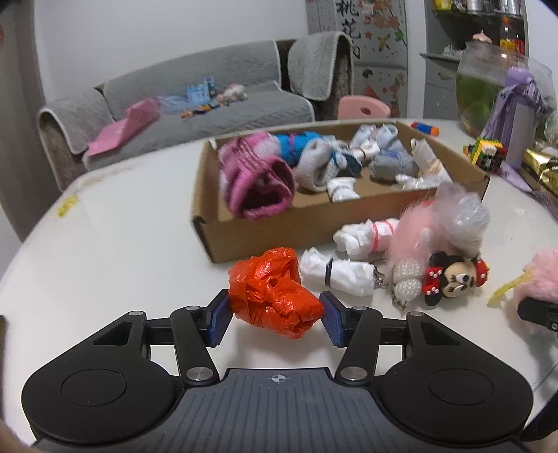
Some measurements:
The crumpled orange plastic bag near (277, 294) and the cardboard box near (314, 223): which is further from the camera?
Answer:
the cardboard box
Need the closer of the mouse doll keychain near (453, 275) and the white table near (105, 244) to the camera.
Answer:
the mouse doll keychain
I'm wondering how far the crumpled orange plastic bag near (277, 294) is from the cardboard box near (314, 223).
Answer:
about 10.1 cm
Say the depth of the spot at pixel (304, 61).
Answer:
about 108.0 cm
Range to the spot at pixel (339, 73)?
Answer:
about 103.6 cm
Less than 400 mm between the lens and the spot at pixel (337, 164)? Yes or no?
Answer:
yes
